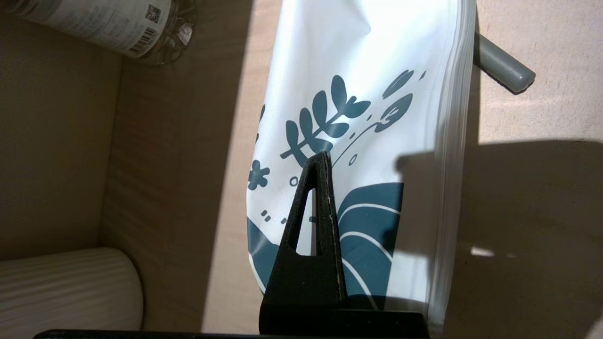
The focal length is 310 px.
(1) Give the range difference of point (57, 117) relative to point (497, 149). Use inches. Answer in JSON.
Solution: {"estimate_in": 4.4}
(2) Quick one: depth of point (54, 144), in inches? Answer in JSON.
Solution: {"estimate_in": 9.6}
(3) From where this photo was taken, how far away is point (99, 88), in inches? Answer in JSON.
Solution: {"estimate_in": 10.5}
